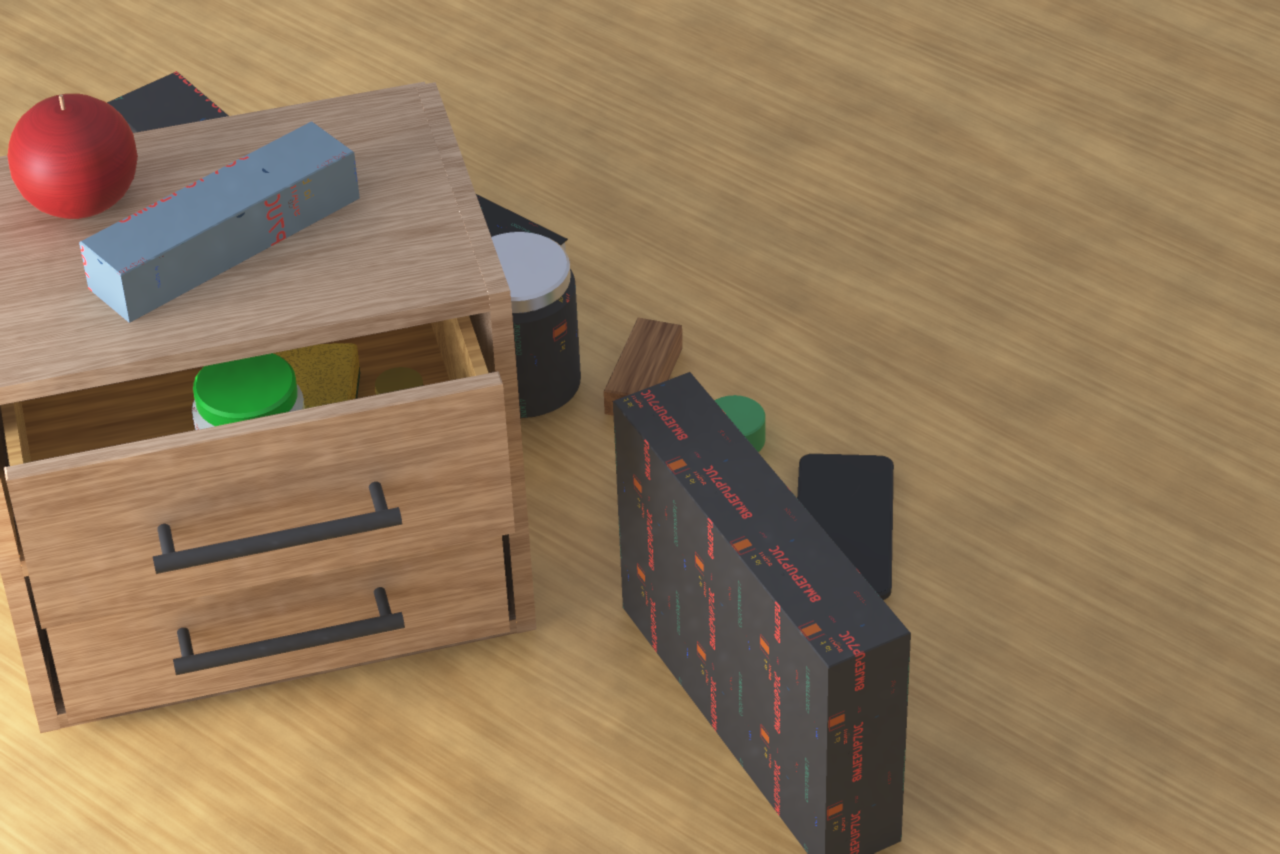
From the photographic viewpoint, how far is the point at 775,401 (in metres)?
2.224

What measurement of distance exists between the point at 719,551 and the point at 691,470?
0.061 meters

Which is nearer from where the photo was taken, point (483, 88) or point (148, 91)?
point (148, 91)

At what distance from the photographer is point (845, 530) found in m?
2.110

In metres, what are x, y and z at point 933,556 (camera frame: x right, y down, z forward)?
(0.206, 0.091, 2.101)

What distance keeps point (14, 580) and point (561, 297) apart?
46.7 centimetres

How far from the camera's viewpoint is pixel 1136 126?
2.458m

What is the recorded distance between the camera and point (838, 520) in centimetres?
211.8

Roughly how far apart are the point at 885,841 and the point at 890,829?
1.0 centimetres

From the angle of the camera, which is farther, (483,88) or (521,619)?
(483,88)

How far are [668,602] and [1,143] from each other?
32.49 inches

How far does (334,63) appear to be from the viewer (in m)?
2.556

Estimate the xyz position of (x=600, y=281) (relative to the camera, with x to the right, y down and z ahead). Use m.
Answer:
(-0.031, -0.113, 2.332)

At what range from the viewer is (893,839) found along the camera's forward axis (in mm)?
1907

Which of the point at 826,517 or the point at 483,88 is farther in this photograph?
the point at 483,88

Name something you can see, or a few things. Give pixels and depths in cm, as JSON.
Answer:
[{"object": "box", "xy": [762, 620], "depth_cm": 183.4}, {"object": "phone", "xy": [853, 509], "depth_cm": 212.6}]

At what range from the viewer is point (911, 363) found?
7.385 ft

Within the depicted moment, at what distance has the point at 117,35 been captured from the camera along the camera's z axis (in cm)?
259.6
